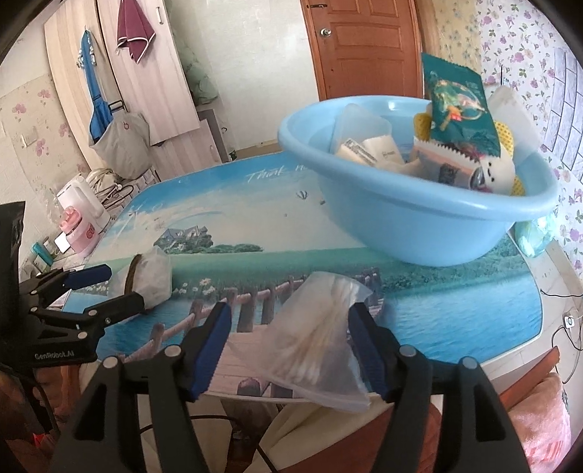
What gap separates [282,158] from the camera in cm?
36.1

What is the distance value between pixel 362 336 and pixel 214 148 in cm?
120.9

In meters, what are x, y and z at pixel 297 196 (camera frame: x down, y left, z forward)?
(-0.048, -0.007, 0.268)

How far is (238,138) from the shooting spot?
1.54 metres

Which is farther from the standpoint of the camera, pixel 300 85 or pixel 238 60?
pixel 300 85

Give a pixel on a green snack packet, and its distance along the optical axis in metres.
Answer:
[460, 106], 0.099 metres

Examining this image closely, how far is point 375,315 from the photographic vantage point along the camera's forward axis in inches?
5.67

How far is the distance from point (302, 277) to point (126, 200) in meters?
0.89

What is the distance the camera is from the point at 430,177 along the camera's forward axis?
105 mm

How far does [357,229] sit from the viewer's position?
0.585 feet

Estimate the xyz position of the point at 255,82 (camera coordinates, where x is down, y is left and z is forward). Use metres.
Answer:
(-1.054, 0.242, 1.292)

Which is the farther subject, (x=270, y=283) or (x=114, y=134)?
(x=114, y=134)

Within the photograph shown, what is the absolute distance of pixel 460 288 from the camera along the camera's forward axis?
0.14m

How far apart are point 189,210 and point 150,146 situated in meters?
0.90

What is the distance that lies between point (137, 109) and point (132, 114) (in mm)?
35

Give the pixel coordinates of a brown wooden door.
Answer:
(363, 42)

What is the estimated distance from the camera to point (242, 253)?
0.701 ft

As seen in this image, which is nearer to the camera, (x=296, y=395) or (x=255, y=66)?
(x=296, y=395)

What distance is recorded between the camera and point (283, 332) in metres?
0.15

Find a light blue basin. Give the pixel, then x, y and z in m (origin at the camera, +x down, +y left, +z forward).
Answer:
[423,225], at (-0.007, -0.075, 0.114)
